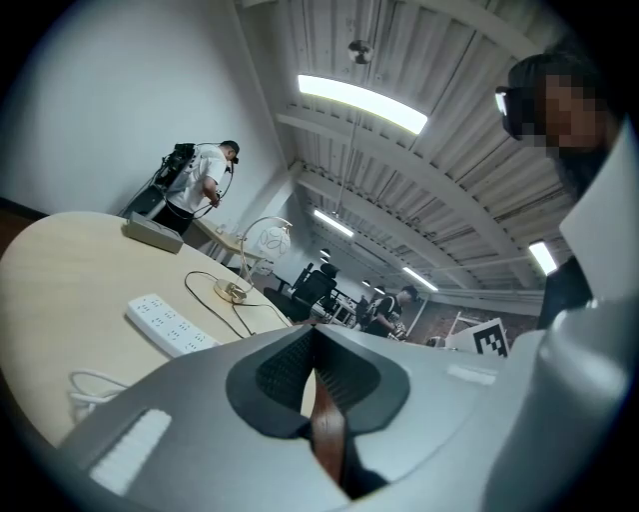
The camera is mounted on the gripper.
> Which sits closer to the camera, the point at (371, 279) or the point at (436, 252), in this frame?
The point at (436, 252).
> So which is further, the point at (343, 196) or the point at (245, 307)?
The point at (343, 196).
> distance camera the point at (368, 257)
Approx. 449 cm.
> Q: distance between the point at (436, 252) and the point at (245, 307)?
Approx. 370 cm.
